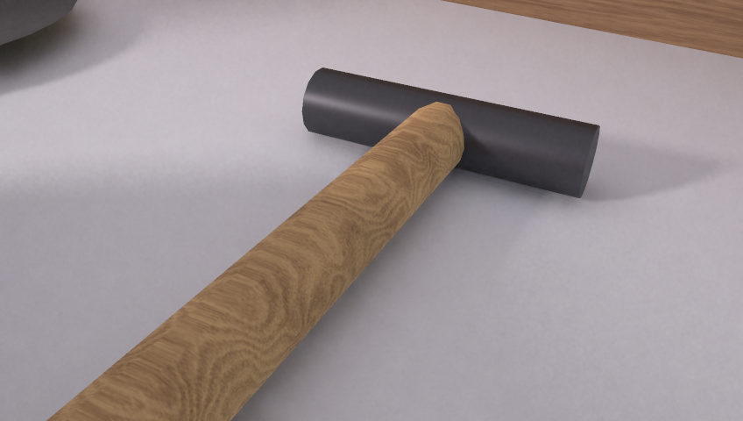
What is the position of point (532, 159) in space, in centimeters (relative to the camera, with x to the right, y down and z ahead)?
(5.6, -1.8, 24.7)

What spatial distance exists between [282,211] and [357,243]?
5.7 centimetres

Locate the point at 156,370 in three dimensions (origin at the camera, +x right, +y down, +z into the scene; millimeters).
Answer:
(-40, 30, 133)

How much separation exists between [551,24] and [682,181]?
0.225 m

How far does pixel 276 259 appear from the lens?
0.549 ft

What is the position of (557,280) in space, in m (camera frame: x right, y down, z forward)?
(0.055, 0.021, 0.211)

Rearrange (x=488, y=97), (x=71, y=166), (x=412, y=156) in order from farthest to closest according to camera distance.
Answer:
1. (x=488, y=97)
2. (x=71, y=166)
3. (x=412, y=156)

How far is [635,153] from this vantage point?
293 millimetres

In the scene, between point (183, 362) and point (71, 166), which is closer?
point (183, 362)

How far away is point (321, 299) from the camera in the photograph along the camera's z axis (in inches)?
6.77

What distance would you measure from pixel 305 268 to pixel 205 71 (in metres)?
0.213

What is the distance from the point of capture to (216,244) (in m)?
0.218

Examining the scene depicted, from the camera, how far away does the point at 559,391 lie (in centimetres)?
17.0

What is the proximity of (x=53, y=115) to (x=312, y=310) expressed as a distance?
7.32 inches

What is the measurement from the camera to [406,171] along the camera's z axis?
21.8cm

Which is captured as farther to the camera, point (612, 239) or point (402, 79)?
point (402, 79)

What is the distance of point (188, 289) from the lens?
0.197 metres

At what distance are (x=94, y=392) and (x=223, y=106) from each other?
203 mm

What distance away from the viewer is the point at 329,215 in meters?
0.186

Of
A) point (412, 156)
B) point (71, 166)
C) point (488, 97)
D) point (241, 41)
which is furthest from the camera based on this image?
point (241, 41)

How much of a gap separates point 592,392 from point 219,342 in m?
0.090

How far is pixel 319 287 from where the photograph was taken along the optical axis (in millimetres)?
171
